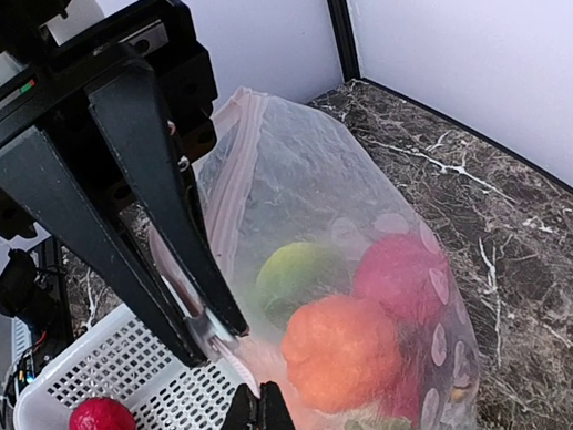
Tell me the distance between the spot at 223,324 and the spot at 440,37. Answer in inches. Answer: 24.6 in
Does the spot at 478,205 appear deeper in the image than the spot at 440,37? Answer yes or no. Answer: no
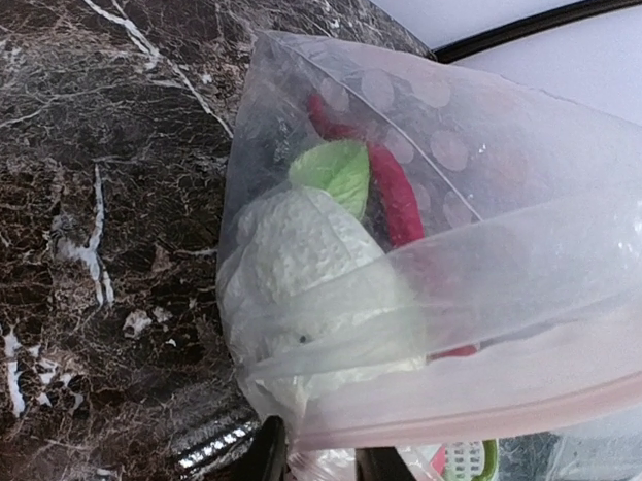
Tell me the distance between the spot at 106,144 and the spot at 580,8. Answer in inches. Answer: 31.7 in
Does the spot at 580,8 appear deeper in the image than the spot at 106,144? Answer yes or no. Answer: yes
